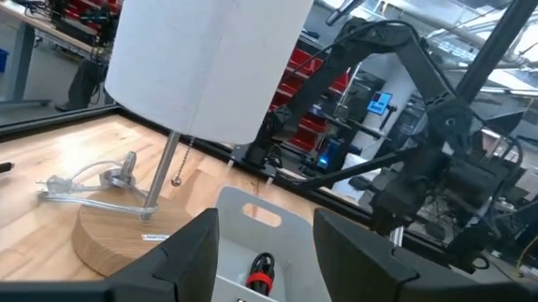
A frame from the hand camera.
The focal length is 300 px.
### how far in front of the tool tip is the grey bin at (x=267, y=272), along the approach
21.4 cm

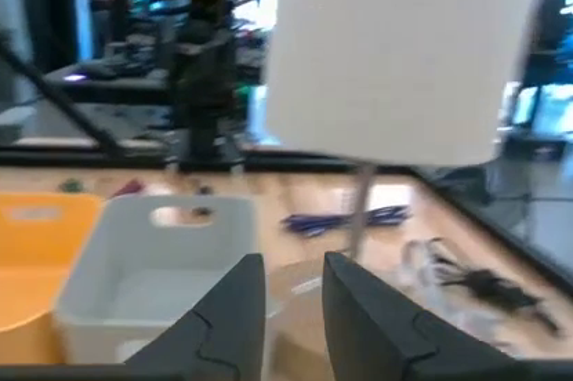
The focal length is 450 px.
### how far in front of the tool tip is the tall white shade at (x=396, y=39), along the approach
14.7 cm

